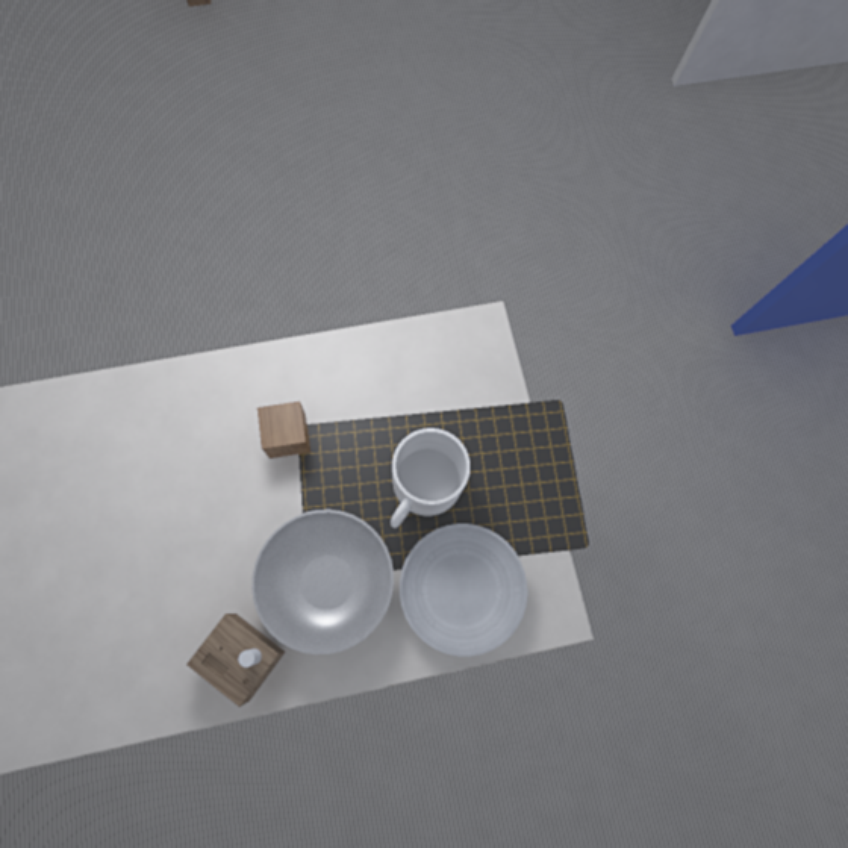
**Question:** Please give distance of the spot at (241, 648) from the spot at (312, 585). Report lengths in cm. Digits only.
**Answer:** 11.9

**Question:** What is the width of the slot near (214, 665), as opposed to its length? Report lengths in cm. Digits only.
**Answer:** 1.5

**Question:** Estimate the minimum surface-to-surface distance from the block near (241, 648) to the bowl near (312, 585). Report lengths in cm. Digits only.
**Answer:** 1.3

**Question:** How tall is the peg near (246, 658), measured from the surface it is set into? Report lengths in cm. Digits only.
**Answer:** 4.1

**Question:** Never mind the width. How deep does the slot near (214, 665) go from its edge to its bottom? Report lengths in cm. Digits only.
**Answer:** 0.7

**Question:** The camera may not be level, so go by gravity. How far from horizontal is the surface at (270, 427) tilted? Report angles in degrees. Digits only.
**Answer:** 0

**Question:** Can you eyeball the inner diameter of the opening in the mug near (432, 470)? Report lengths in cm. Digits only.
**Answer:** 9.0

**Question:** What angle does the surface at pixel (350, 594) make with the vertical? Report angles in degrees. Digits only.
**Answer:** 85

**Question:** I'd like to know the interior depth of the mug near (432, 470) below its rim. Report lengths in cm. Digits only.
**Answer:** 9.1

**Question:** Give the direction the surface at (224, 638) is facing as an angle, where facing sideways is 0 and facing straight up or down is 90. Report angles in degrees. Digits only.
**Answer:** 89

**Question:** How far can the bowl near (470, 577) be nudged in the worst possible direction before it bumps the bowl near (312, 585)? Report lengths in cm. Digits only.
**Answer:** 1.5

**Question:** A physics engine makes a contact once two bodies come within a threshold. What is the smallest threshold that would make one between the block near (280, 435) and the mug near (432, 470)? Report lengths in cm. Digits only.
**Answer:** 12.0

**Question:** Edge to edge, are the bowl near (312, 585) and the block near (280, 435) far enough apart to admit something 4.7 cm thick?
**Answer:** Yes

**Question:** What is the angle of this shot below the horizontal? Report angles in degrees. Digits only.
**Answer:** 73

